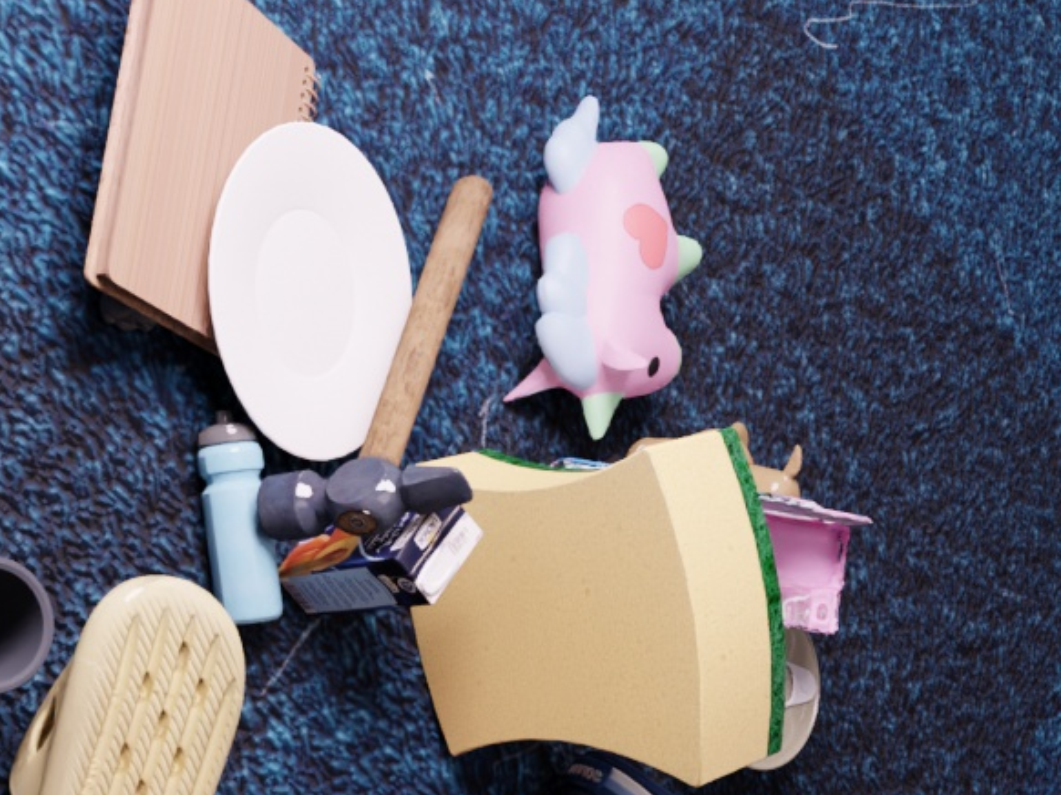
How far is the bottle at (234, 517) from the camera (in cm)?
101.6
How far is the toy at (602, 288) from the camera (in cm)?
117.7
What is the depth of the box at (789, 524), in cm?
113.8
